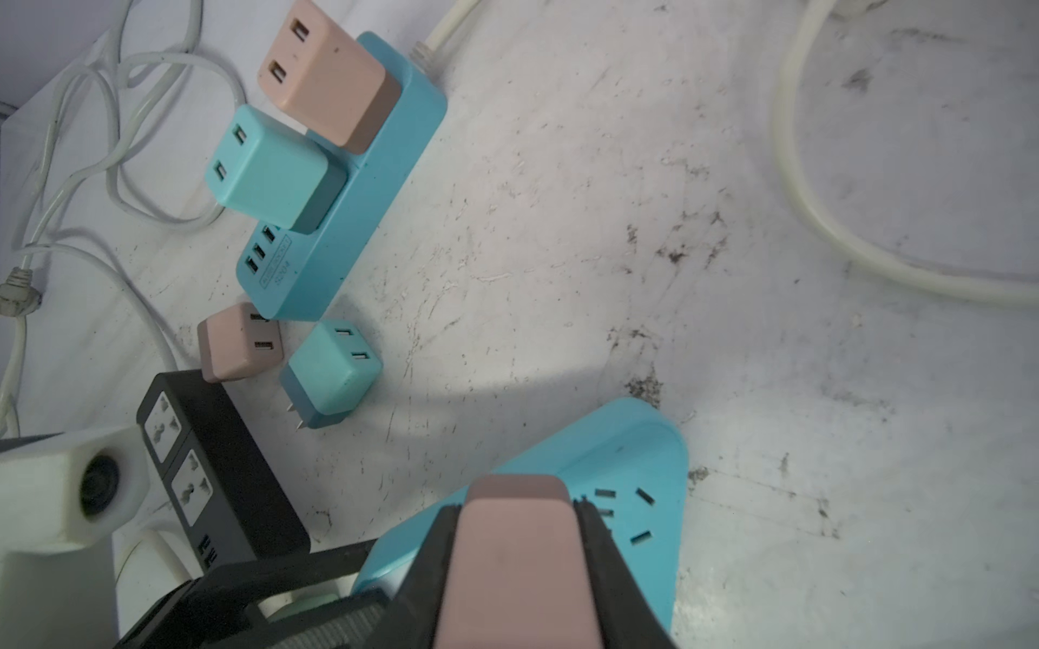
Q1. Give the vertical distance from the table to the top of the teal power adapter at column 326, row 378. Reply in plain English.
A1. The top of the teal power adapter at column 326, row 378 is 2.8 cm above the table.

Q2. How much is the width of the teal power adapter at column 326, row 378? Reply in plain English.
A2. The teal power adapter at column 326, row 378 has a width of 4.5 cm.

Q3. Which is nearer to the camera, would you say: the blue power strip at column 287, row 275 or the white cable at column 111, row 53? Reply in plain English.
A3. In the comparison between the blue power strip at column 287, row 275 and the white cable at column 111, row 53, the closer to the camera is the blue power strip.

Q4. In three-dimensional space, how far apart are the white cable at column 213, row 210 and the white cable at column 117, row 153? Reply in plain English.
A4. The actual distance between the white cable at column 213, row 210 and the white cable at column 117, row 153 is close to 13.8 cm.

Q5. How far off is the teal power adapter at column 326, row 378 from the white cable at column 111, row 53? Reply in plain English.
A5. From the white cable at column 111, row 53 to the teal power adapter at column 326, row 378 it is 43.1 cm.

